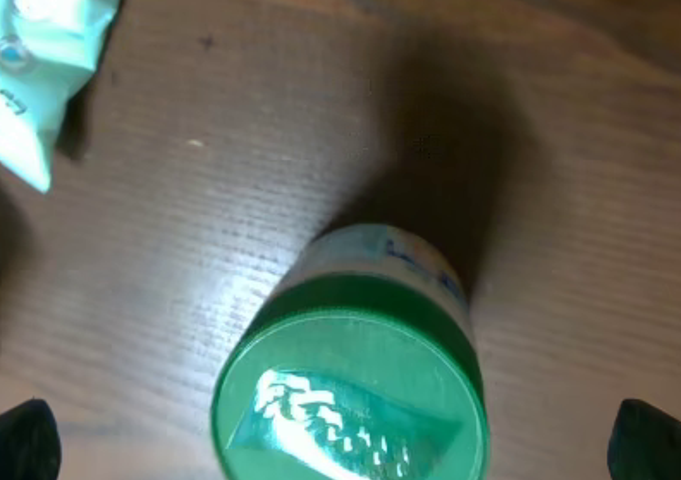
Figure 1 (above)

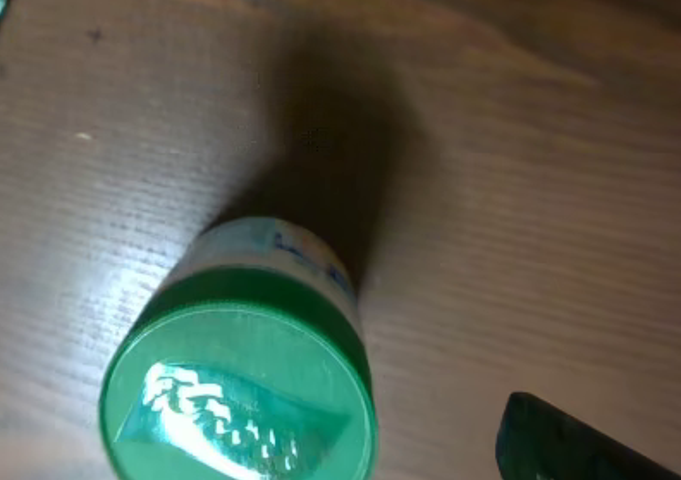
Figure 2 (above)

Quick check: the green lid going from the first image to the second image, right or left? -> left
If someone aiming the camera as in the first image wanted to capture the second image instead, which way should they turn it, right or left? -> right
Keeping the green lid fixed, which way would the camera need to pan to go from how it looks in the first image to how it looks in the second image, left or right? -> right
